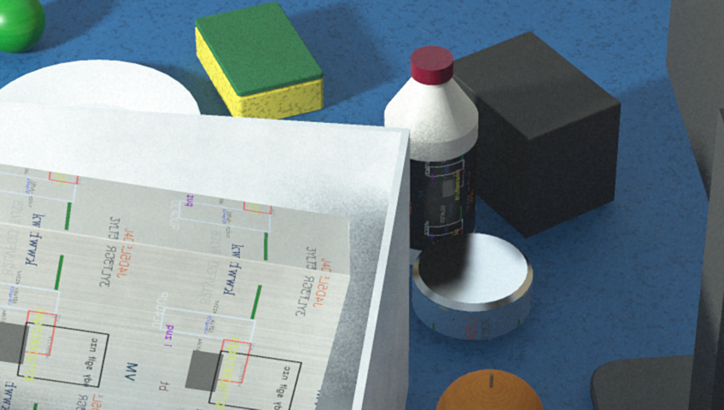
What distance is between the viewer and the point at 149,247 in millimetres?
1445

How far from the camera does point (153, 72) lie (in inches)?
76.91

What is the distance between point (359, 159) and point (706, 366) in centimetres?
25.5

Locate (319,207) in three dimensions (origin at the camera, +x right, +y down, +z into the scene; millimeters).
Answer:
(-27, 1, 1597)

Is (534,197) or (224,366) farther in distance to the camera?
(534,197)

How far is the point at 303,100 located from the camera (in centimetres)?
193.0

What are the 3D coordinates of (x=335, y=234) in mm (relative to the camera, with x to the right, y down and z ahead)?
(-16, 18, 1490)

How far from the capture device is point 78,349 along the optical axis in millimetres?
1492

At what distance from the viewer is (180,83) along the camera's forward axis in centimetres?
197.4

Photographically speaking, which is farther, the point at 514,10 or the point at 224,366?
the point at 514,10

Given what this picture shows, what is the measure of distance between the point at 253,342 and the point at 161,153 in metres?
0.163

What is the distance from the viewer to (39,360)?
149.6 centimetres

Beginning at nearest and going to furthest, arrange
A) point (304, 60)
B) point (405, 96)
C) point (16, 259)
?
point (16, 259) → point (405, 96) → point (304, 60)

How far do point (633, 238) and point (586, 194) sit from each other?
0.048m

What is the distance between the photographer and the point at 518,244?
5.941ft

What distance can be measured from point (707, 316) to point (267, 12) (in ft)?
1.907

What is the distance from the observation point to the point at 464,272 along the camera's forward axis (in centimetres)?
173.2
